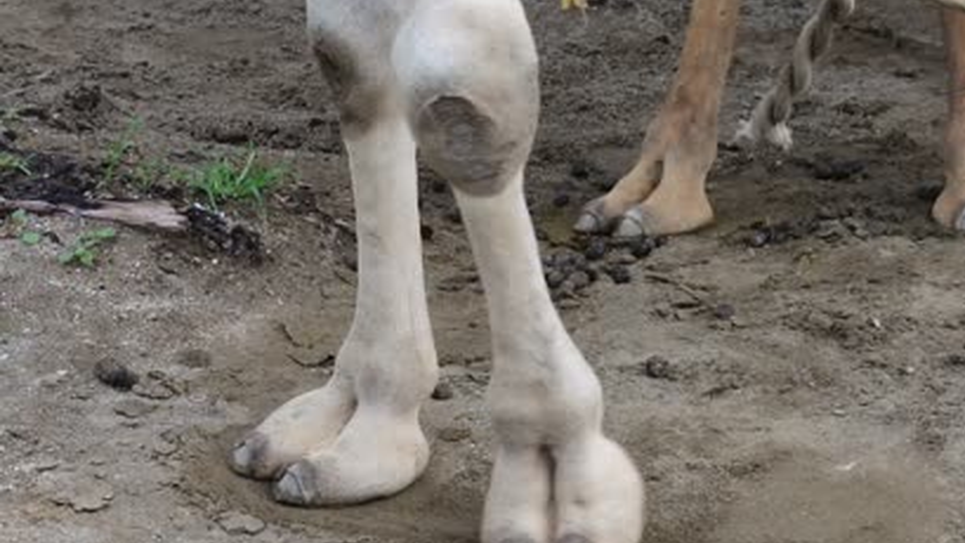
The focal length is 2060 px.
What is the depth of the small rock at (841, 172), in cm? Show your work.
Edges: (813, 173), (864, 169)
Physical span ≈ 12.8 cm
Span in pixels = √((864 − 813)² + (173 − 169)²) = 51 px
Distance = focal length × physical span ÷ span in pixels = 2060 × 12.8 ÷ 51 = 517.0 cm
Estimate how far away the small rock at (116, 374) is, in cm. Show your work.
Edges: (95, 364), (135, 385)
Physical span ≈ 8.1 cm
Span in pixels = √((135 − 95)² + (385 − 364)²) = 45 px
Distance = focal length × physical span ÷ span in pixels = 2060 × 8.1 ÷ 45 = 370.8 cm
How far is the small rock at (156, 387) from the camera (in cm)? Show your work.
Edges: (134, 386), (179, 393)
Physical span ≈ 8.1 cm
Span in pixels = √((179 − 134)² + (393 − 386)²) = 46 px
Distance = focal length × physical span ÷ span in pixels = 2060 × 8.1 ÷ 46 = 362.7 cm
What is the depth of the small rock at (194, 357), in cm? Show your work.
Edges: (177, 357), (211, 357)
Physical span ≈ 6.3 cm
Span in pixels = 211 − 177 = 34 px
Distance = focal length × physical span ÷ span in pixels = 2060 × 6.3 ÷ 34 = 381.7 cm
